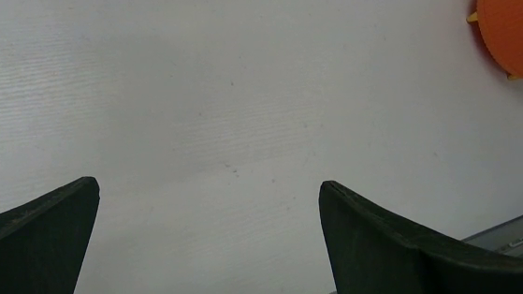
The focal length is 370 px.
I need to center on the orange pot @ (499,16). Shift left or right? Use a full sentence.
The lateral correction needed for the orange pot @ (499,16) is to the right.
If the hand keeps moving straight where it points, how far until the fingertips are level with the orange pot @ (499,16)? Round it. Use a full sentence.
The along-axis distance from the fingertips to the orange pot @ (499,16) works out to 27 centimetres.
